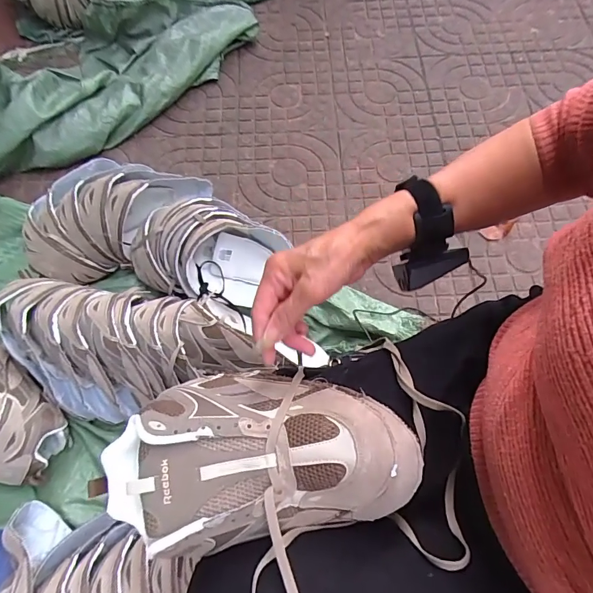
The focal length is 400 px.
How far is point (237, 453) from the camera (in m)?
0.312
